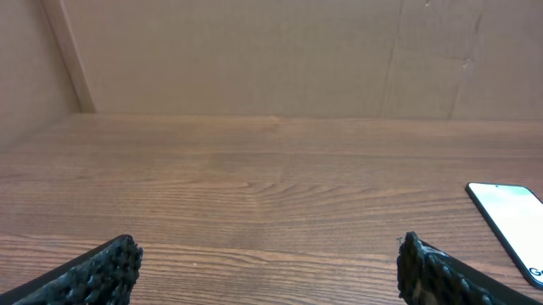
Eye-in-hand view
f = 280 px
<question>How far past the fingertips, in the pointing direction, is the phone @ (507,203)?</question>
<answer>About 21.0 cm.</answer>
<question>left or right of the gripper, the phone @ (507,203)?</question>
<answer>Easy: right.</answer>
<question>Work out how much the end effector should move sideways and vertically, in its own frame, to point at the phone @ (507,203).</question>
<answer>It's 29.6 cm right and 13.6 cm down in the gripper's frame.</answer>
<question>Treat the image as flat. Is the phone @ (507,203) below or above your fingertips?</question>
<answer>The phone @ (507,203) appears above the fingertips in the image.</answer>
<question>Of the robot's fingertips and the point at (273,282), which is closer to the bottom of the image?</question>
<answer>The point at (273,282) is nearer the bottom of the image than the robot's fingertips.</answer>
